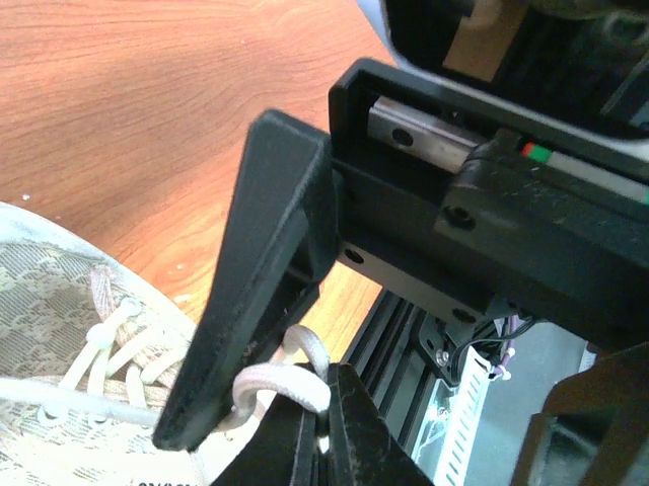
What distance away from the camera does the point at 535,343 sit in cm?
54.9

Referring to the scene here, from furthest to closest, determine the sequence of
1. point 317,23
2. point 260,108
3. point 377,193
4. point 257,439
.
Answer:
point 317,23 → point 260,108 → point 377,193 → point 257,439

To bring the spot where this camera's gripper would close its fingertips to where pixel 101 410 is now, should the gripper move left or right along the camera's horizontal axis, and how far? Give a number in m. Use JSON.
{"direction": "left", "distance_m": 0.081}

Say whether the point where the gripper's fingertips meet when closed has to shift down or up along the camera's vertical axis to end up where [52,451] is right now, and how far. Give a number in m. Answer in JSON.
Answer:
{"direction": "down", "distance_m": 0.037}

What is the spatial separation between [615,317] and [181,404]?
0.09 meters

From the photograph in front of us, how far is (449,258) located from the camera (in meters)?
0.11

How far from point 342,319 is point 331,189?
236mm

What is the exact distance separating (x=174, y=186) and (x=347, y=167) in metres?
0.19

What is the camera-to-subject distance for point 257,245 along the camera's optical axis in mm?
83

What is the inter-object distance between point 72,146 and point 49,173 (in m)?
0.02

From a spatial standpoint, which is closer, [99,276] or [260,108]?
[99,276]

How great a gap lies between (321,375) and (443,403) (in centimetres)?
32.5

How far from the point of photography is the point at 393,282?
0.13 meters

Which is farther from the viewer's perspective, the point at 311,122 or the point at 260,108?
the point at 311,122

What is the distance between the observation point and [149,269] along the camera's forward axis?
230 mm

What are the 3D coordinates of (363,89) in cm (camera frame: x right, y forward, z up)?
(1.1, 10.1, 4.0)

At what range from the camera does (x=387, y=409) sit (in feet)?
1.04

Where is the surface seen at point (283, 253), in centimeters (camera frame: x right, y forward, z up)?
(-0.8, 8.5, -0.2)

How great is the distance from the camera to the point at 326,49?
44.8cm

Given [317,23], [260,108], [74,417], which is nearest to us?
[74,417]

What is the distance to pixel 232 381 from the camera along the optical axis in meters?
0.09

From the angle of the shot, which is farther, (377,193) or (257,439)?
(377,193)

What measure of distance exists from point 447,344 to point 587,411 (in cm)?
31.4

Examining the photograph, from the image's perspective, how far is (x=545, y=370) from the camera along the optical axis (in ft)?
1.77

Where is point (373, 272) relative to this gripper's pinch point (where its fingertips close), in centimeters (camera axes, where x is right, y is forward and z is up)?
(1.7, 3.8, 2.5)

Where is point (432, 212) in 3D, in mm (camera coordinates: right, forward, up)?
(28, 100, 8)

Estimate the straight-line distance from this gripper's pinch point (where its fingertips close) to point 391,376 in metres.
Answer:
0.26
